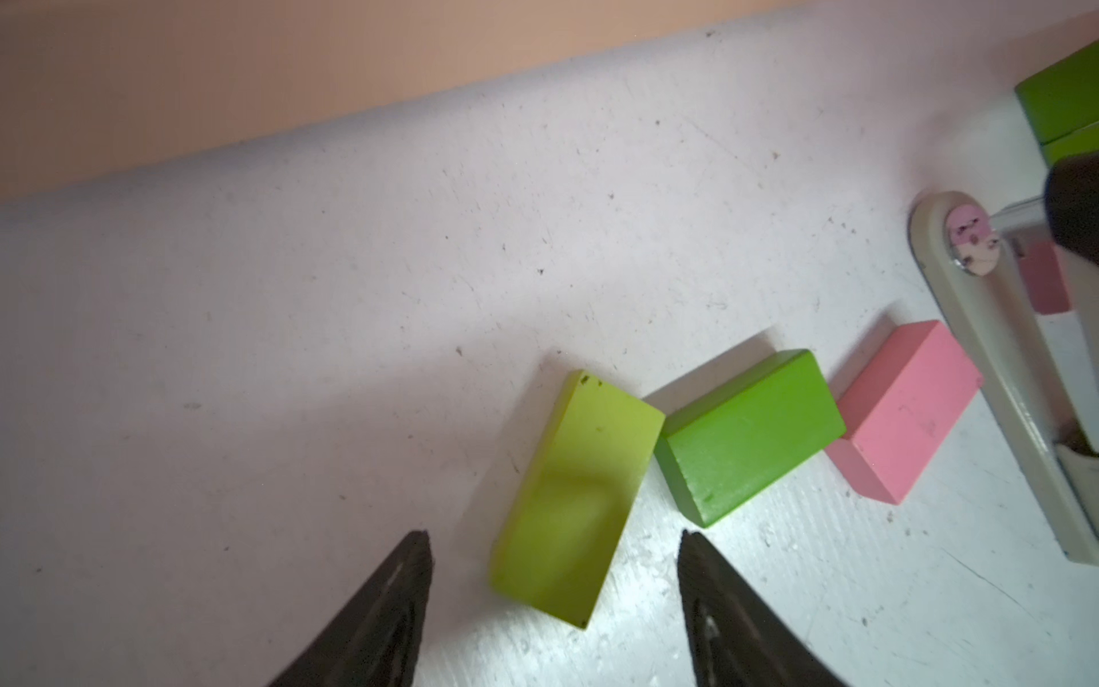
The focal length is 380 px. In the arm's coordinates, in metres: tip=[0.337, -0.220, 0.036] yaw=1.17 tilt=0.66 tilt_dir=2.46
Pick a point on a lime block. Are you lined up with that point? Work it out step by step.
Lime block: pixel (570, 493)
Going straight down, the gripper lands at: (545, 543)
Gap right in the picture ≈ 0.007 m
Gap up in the picture ≈ 0.012 m
Picture right, in the arm's axes = (cos(yaw), sin(yaw)) = (cos(1.17), sin(1.17)) = (0.390, 0.921)
Picture up, in the arm's axes = (-sin(yaw), cos(yaw)) = (-0.921, 0.390)
Move = gap right × picture right + gap up × picture up = 0.007 × (0.390, 0.921) + 0.012 × (-0.921, 0.390) = (-0.008, 0.011) m
New position = tip + move = (0.337, -0.220) + (-0.008, 0.011) = (0.329, -0.209) m
Distance to move = √((-0.008)² + 0.011²) = 0.014 m
Lined up (within 0.02 m)? 0.014 < 0.02, so yes
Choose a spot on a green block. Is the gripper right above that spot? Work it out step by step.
Green block: pixel (748, 433)
Going straight down, the gripper lands at: (545, 543)
Gap right in the picture ≈ 0.063 m
Gap up in the picture ≈ 0.027 m
Picture right, in the arm's axes = (cos(yaw), sin(yaw)) = (cos(1.17), sin(1.17)) = (0.390, 0.921)
Picture up, in the arm's axes = (-sin(yaw), cos(yaw)) = (-0.921, 0.390)
Move = gap right × picture right + gap up × picture up = 0.063 × (0.390, 0.921) + 0.027 × (-0.921, 0.390) = (0.000, 0.069) m
New position = tip + move = (0.337, -0.220) + (0.000, 0.069) = (0.337, -0.151) m
Distance to move = √(0.000² + 0.069²) = 0.069 m
Lined up (within 0.02 m)? 0.069 ≥ 0.02, so no
